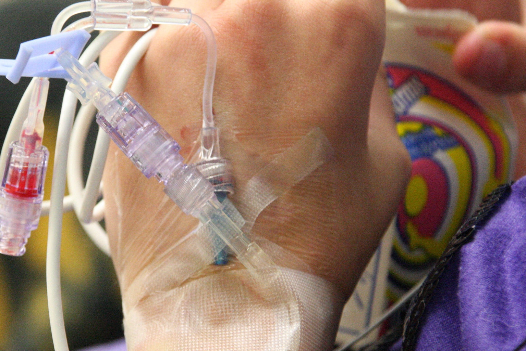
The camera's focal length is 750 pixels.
estimated depth of the clear plastic valve seen at (134, 14) - 8.8 inches
